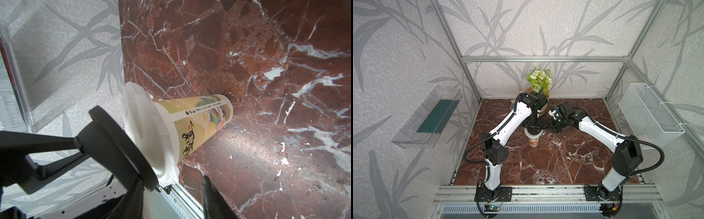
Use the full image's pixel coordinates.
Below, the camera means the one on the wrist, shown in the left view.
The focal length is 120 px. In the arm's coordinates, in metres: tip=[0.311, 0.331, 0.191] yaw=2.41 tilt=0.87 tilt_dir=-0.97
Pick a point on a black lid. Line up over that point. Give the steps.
Black lid: pixel (117, 144)
Spot straight below the gripper: (177, 176)
Gap right in the image ≈ -0.024 m
Gap up in the image ≈ 0.030 m
Image right, in the arm's axes = (cos(yaw), sin(yaw)) = (cos(2.41), sin(2.41)) = (-0.744, 0.668)
Image up, in the arm's axes = (-sin(yaw), cos(yaw)) = (-0.668, -0.744)
Move = gap right × image right + gap up × image up = -0.024 × (-0.744, 0.668) + 0.030 × (-0.668, -0.744) = (-0.002, -0.038) m
New position = tip + move = (0.311, 0.331) + (-0.002, -0.038) = (0.309, 0.293) m
Distance to move = √((-0.002)² + (-0.038)²) = 0.038 m
Already lined up (within 0.02 m)? 0.038 ≥ 0.02, so no
